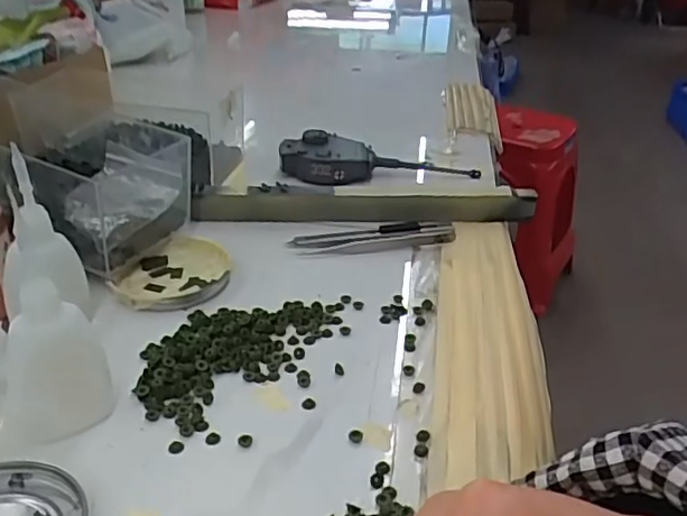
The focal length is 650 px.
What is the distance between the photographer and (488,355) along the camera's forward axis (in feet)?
1.262

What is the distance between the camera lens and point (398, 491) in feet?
0.989

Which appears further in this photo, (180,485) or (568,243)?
(568,243)

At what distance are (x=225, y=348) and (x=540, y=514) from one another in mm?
248

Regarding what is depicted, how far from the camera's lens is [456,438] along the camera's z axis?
12.88 inches

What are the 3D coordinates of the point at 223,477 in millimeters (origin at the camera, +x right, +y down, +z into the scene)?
(-57, 104, 310)

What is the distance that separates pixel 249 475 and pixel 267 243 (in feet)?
0.705

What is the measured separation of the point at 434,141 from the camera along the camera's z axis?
0.700 meters

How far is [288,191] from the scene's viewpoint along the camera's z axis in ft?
1.701

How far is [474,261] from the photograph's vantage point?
48.0 centimetres

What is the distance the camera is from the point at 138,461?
317mm

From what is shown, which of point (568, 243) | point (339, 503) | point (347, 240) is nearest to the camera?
point (339, 503)

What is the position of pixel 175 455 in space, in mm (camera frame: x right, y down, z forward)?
(-82, 97, 321)

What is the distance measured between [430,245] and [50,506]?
31.0cm

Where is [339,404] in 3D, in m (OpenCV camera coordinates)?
(-0.002, 0.079, 0.351)

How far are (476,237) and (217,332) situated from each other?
232 millimetres

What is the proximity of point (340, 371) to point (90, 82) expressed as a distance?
0.416 metres

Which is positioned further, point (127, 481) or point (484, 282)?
point (484, 282)

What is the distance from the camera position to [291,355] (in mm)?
386

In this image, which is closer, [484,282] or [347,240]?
[484,282]

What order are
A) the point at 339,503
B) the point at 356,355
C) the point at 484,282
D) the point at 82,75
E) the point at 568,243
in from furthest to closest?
1. the point at 568,243
2. the point at 82,75
3. the point at 484,282
4. the point at 356,355
5. the point at 339,503

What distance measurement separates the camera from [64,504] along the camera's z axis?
11.54 inches

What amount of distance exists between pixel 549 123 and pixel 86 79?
4.677 ft
